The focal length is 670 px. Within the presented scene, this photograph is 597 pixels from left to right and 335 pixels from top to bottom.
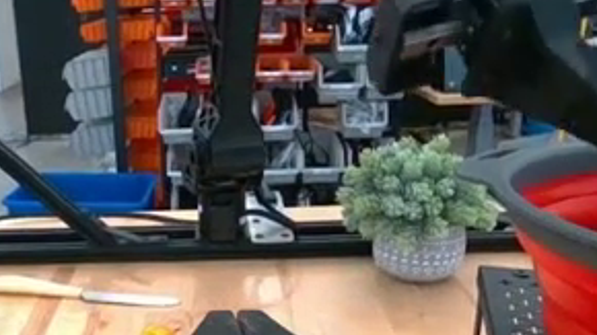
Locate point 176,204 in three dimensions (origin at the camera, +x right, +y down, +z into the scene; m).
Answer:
(-0.463, 0.138, 2.455)

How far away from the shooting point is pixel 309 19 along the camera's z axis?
2.363 meters

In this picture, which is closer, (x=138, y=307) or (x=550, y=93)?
(x=550, y=93)

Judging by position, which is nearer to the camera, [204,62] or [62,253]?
[62,253]

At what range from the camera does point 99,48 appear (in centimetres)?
285.5

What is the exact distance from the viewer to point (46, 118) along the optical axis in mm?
4467

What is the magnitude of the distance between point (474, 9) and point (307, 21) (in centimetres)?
209.9

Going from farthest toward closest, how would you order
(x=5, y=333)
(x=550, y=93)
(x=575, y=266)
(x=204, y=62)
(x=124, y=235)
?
(x=204, y=62) → (x=124, y=235) → (x=5, y=333) → (x=550, y=93) → (x=575, y=266)

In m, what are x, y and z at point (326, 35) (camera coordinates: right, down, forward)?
(0.079, -0.443, 2.363)

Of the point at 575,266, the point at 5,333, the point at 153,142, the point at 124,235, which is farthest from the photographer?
the point at 153,142

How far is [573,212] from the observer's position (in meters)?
0.382

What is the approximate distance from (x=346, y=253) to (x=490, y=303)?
40.7 cm

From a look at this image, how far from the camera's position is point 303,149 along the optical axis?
2441mm

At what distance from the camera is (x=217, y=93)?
28.16 inches

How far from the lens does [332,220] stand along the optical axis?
2.815 ft

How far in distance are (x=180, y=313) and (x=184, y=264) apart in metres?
0.123

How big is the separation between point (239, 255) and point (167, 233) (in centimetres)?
9.8

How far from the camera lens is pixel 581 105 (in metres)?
0.296

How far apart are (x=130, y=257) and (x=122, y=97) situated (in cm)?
201.5

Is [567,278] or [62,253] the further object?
[62,253]

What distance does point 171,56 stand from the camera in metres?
2.453

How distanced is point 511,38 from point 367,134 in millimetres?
2132

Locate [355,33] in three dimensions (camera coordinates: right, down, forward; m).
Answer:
(0.172, -0.442, 2.342)
